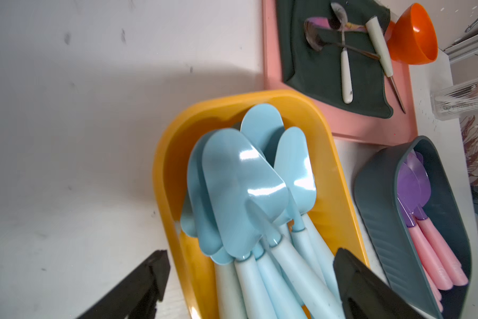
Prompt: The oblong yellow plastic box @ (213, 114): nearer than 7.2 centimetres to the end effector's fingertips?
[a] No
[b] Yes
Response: a

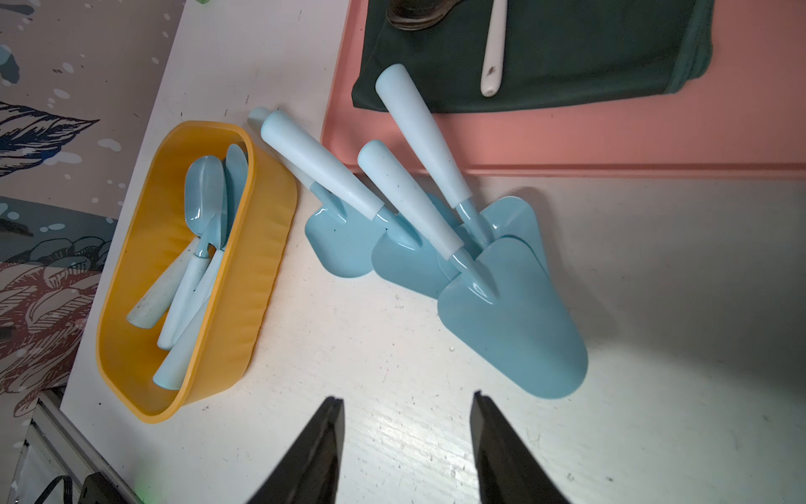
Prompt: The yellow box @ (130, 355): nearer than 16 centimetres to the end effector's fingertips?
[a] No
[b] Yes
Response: a

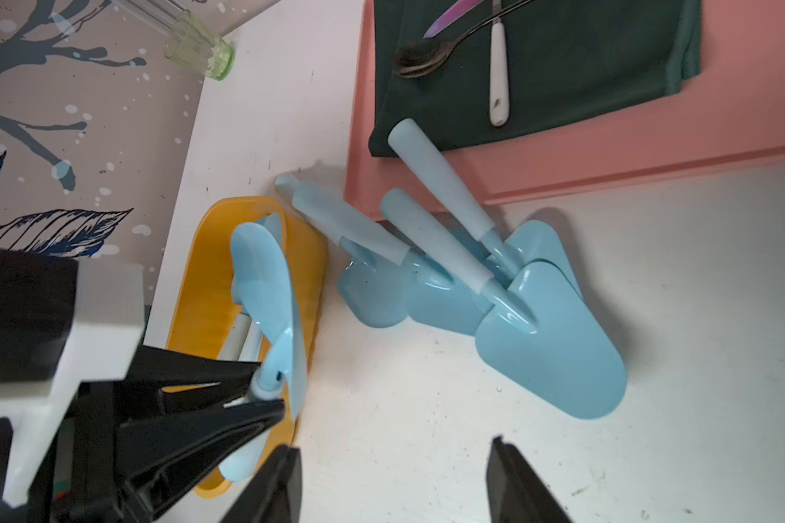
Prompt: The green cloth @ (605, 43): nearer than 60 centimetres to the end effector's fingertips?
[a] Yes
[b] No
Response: a

